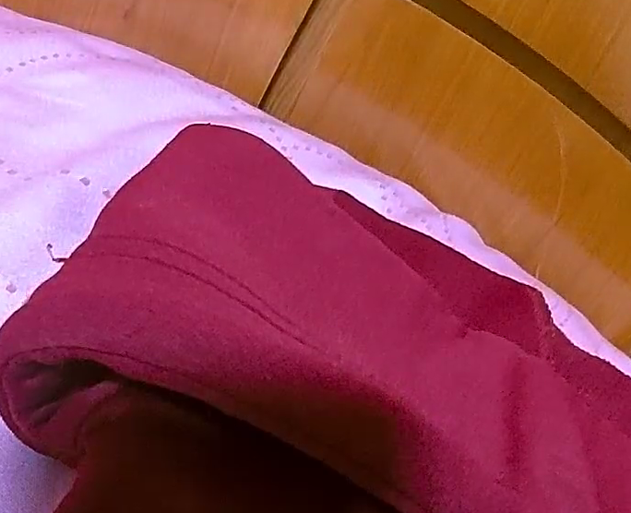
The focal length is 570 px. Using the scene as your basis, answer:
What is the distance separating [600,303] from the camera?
1.474 ft

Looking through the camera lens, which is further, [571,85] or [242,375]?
[571,85]

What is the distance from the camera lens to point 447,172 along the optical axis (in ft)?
1.406

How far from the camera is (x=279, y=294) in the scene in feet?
0.456

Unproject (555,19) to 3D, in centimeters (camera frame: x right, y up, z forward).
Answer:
(17.3, 17.8, 36.0)

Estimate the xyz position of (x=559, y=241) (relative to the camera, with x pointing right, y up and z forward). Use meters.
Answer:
(0.197, 0.021, 0.434)

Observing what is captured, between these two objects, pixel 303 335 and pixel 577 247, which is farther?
pixel 577 247

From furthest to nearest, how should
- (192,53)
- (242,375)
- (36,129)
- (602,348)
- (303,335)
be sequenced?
1. (192,53)
2. (602,348)
3. (36,129)
4. (303,335)
5. (242,375)

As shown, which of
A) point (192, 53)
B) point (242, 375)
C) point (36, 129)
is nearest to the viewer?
point (242, 375)

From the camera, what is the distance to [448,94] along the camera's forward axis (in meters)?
0.401

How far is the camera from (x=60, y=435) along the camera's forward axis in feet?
0.350

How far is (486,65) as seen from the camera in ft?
1.269

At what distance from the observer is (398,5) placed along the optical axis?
0.378m

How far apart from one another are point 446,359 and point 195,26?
334mm

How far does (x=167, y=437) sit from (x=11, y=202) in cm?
10.7

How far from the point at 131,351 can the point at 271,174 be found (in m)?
0.102

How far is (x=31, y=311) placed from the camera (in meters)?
0.103

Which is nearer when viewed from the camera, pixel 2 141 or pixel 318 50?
pixel 2 141

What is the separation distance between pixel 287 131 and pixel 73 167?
6.29 inches

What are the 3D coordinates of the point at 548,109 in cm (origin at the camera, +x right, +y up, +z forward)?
(17.3, 11.7, 39.1)

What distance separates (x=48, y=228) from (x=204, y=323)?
0.089 m

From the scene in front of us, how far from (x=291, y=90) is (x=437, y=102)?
10.7 cm

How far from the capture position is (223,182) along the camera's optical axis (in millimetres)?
175
